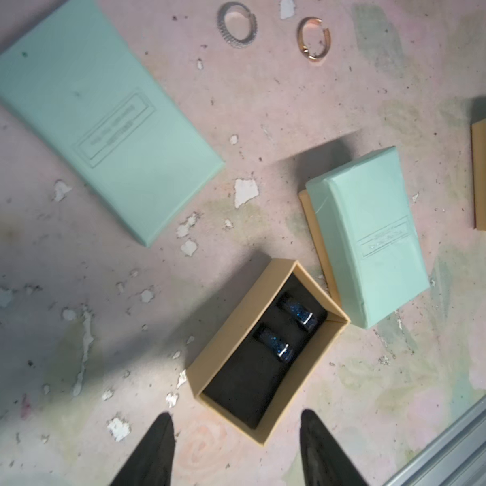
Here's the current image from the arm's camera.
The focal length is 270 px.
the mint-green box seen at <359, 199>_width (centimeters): 5
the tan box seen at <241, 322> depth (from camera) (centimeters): 13
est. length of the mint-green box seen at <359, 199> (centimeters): 8
